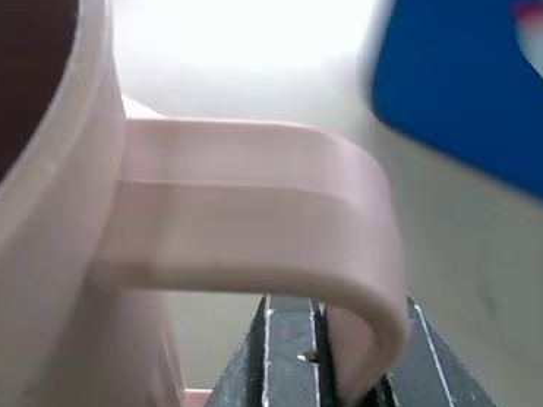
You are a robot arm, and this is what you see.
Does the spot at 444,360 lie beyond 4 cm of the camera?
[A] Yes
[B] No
A
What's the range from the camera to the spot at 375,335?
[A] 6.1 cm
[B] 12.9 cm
A
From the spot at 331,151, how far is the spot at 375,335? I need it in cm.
2.0 cm
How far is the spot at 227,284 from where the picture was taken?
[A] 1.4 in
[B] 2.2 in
B
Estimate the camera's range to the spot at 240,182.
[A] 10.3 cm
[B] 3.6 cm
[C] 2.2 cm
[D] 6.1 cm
D
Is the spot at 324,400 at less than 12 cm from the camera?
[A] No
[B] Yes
B
